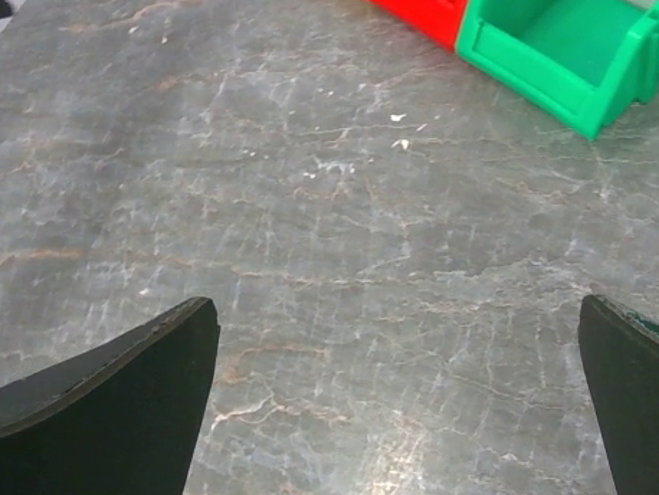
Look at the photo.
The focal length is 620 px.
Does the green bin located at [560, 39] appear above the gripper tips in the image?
Yes.
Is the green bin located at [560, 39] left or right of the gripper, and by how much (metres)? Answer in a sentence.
I need to move sideways to line up with the green bin located at [560, 39], and the move is 0.112 metres to the right.
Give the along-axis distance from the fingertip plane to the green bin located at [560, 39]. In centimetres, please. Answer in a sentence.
Moving straight along its axis, the tool tip reaches the level of the green bin located at [560, 39] after 30.5 centimetres.
